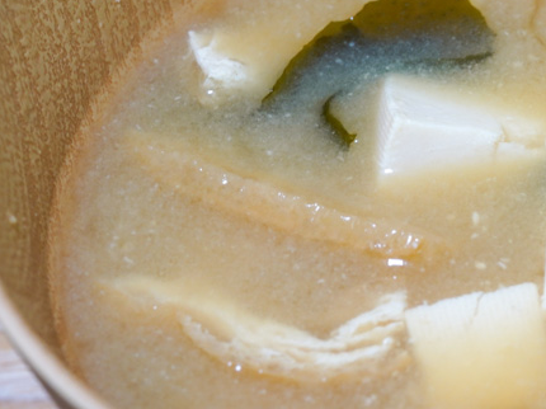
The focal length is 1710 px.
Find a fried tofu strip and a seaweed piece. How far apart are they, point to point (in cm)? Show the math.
Fried tofu strip: at (271, 201), depth ≈ 17.3 cm
Seaweed piece: at (384, 45), depth ≈ 18.9 cm
Difference in the image plane ≈ 2.0 cm
Depth difference = 18.9 - 17.3 = 1.6 cm
Total distance = sqrt(difference in the image plane^2 + depth difference^2) = sqrt(2.0^2 + 1.6^2) = 2.6 cm
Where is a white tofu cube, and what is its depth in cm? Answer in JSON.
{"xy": [446, 131], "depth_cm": 17.5}
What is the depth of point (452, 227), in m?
0.170
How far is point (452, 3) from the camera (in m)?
0.192
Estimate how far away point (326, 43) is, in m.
0.189
